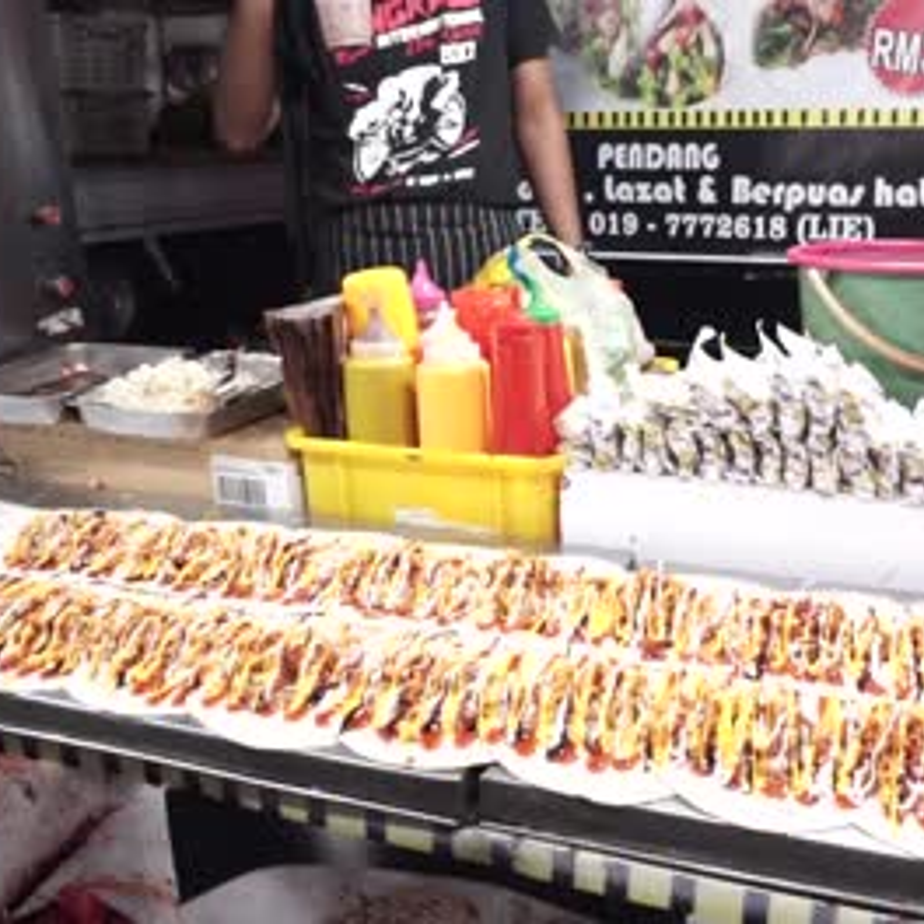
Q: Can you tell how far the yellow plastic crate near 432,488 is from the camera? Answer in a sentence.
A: The camera's distance to the yellow plastic crate near 432,488 comes out to 1.71 m.
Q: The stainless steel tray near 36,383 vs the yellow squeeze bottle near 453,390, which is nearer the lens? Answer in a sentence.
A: Of the stainless steel tray near 36,383 and the yellow squeeze bottle near 453,390, the shallower in depth is the yellow squeeze bottle.
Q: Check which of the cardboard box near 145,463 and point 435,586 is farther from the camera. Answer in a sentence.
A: Depth comparison of the cardboard box near 145,463 and point 435,586: the farther is the cardboard box near 145,463.
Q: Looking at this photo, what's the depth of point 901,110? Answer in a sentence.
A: Point 901,110 sits 2.75 m from the camera.
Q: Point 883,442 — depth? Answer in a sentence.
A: From the lens, point 883,442 is about 1.51 m away.
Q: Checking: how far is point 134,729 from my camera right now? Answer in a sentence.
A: The estimated depth of point 134,729 from the camera is 1.38 m.
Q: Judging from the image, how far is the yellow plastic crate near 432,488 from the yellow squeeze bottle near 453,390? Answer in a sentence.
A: Measured point to point, the yellow plastic crate near 432,488 and the yellow squeeze bottle near 453,390 are 0.13 m apart.
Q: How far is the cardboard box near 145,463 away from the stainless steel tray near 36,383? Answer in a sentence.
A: The cardboard box near 145,463 and the stainless steel tray near 36,383 are 0.27 m apart.
